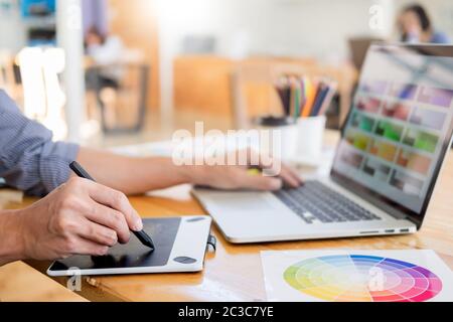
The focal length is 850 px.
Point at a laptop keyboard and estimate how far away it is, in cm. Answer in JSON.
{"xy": [323, 204], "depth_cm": 115.9}
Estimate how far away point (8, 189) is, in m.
1.29
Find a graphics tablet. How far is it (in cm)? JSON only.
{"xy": [140, 259], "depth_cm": 94.2}
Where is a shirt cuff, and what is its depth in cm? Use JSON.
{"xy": [56, 163], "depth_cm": 121.2}
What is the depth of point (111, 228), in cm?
91.9
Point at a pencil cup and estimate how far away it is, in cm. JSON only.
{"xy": [278, 137], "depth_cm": 148.3}
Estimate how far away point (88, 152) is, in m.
1.26
